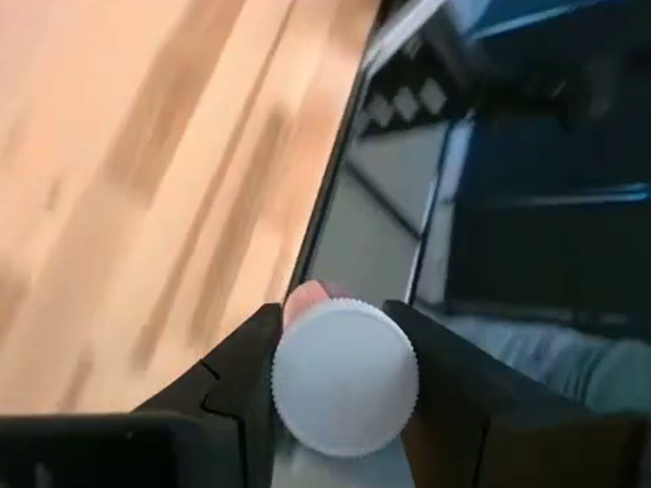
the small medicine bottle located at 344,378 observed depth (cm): 7.8
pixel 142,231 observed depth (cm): 29.2
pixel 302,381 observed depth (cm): 7.7
